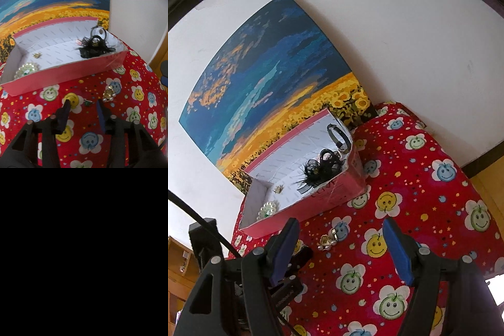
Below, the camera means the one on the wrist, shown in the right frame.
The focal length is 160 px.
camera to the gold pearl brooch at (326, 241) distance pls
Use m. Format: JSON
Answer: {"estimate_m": 0.202}
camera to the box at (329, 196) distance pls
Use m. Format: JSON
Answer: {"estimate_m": 0.214}
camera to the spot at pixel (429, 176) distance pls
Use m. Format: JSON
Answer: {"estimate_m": 0.174}
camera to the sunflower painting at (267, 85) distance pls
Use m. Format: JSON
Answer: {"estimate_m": 0.298}
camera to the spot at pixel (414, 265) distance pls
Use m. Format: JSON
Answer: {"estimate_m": 0.062}
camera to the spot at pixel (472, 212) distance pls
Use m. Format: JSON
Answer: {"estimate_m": 0.113}
